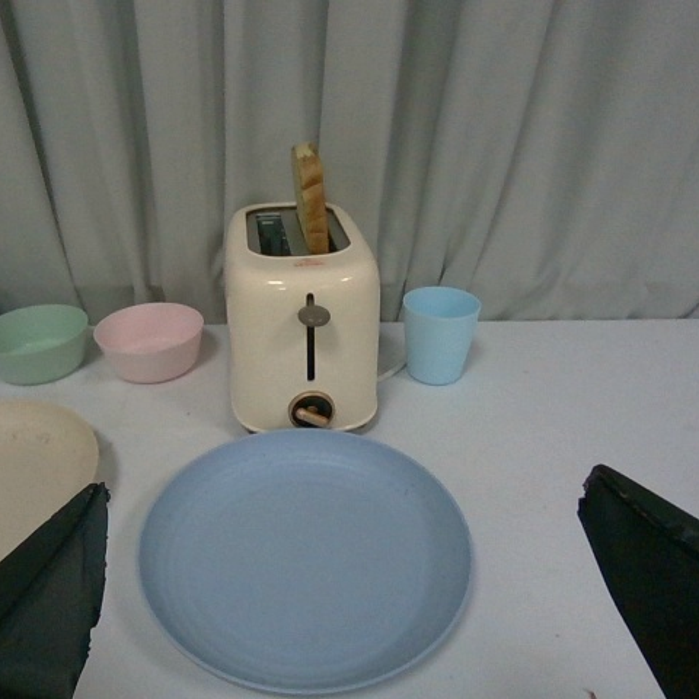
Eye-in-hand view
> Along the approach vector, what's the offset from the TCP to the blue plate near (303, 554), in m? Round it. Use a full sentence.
Moving straight along its axis, the tool tip reaches the level of the blue plate near (303, 554) after 0.21 m.
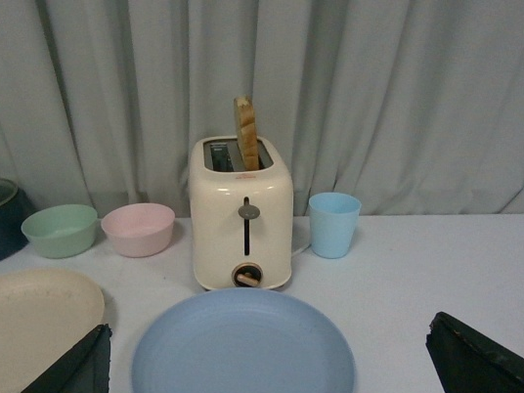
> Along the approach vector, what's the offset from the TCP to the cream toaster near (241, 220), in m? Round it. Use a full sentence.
Moving straight along its axis, the tool tip reaches the level of the cream toaster near (241, 220) after 0.34 m.
